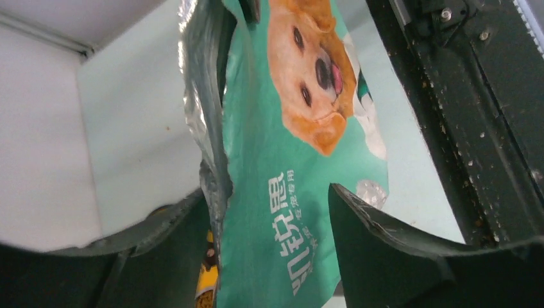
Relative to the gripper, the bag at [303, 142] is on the right.
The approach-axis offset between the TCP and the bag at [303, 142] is 3 cm.
